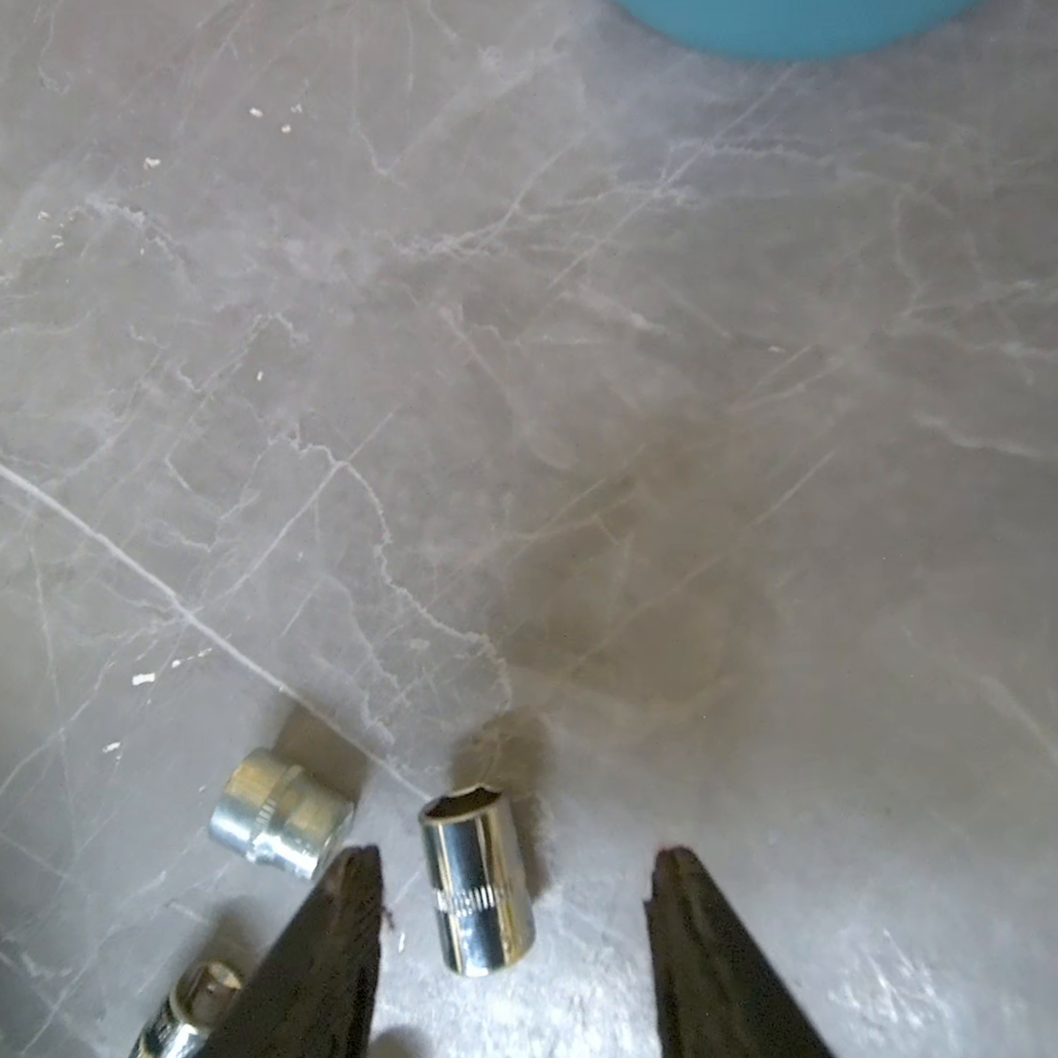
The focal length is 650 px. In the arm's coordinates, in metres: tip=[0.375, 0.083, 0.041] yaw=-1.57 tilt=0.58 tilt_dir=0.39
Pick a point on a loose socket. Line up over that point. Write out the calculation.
Loose socket: at (475, 923)
Spot straight below the gripper: (537, 800)
Gap right in the picture ≈ -0.009 m
Gap up in the picture ≈ -0.017 m
Picture right, in the arm's axes = (cos(yaw), sin(yaw)) = (cos(-1.57), sin(-1.57)) = (0.001, -1.000)
Picture up, in the arm's axes = (-sin(yaw), cos(yaw)) = (1.000, 0.001)
Move = gap right × picture right + gap up × picture up = -0.009 × (0.001, -1.000) + (-0.017) × (1.000, 0.001) = (-0.017, 0.009) m
Goal = tip + move = (0.375, 0.083) + (-0.017, 0.009) = (0.358, 0.092) m
Distance to move = √((-0.017)² + 0.009²) = 0.019 m
Lined up before moving (within 0.02 m)? 0.019 < 0.02, so yes
